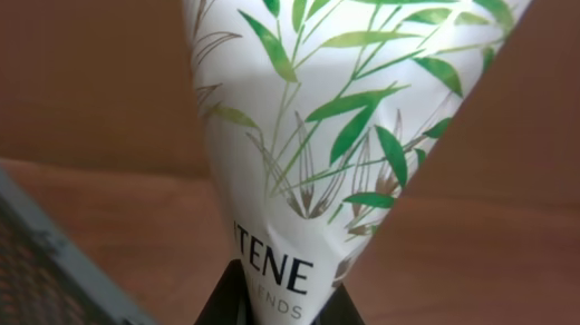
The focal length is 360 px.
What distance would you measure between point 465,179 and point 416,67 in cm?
85.5

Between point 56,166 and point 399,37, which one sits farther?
point 56,166

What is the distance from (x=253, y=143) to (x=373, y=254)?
667 millimetres

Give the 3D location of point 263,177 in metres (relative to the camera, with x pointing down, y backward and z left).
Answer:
(0.003, -0.071, 0.005)

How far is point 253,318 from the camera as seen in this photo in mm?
76

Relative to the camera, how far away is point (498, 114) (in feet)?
2.36

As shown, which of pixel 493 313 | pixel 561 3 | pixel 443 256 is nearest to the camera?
pixel 561 3

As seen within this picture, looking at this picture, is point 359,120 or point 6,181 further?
point 6,181

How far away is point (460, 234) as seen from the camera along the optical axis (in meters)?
0.79

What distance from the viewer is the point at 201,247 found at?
0.62m

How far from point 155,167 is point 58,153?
0.19 meters

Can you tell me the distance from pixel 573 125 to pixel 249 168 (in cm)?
90.4

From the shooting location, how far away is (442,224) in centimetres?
79.7

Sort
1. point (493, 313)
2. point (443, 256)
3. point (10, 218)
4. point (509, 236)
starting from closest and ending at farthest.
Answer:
1. point (10, 218)
2. point (493, 313)
3. point (443, 256)
4. point (509, 236)

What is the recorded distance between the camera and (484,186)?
855mm

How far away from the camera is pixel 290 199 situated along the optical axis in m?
0.07

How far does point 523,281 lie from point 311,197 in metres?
0.82

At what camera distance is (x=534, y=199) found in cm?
90.0

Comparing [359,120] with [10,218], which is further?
[10,218]

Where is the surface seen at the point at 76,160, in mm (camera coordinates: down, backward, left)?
(-3, -702, 429)

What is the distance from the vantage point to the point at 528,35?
61.8 centimetres

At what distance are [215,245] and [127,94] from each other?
0.31 meters

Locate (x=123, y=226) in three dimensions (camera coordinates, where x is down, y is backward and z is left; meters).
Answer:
(0.111, -0.614, 0.289)
